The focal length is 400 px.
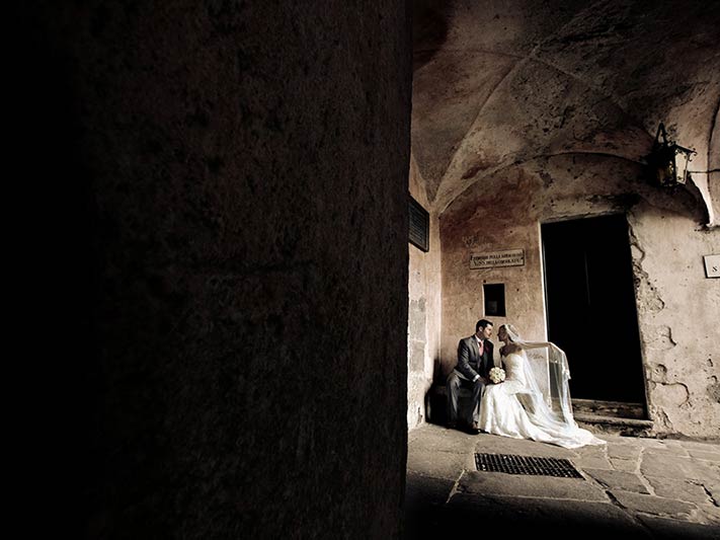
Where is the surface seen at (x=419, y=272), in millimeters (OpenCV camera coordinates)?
(777, 27, 5140)

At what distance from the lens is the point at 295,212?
56 centimetres

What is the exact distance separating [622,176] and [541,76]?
1.91 metres

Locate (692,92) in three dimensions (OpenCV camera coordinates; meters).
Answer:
(3.54, -1.89, 4.17)

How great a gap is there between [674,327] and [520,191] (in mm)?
2543

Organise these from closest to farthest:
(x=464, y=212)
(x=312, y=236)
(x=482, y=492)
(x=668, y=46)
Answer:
(x=312, y=236) → (x=482, y=492) → (x=668, y=46) → (x=464, y=212)

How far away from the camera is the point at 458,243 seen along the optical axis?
593 centimetres

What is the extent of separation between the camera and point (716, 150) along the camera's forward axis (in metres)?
4.54

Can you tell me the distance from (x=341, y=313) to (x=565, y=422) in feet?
15.6

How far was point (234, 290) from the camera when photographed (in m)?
0.45

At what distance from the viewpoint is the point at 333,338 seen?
650 millimetres

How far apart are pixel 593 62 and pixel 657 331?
321cm

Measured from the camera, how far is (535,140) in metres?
5.27

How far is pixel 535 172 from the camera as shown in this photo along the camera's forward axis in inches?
222

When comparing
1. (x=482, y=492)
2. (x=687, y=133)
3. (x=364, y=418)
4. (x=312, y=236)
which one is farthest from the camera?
(x=687, y=133)

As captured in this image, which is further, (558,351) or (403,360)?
(558,351)

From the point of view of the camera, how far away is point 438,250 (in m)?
5.98

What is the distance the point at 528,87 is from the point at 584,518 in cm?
421

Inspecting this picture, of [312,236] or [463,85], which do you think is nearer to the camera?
[312,236]

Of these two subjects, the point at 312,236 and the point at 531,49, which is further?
the point at 531,49

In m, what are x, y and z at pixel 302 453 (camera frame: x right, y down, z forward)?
(-0.08, 0.25, 0.55)

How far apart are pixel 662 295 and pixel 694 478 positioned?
7.70ft

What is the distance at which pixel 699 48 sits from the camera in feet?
12.4
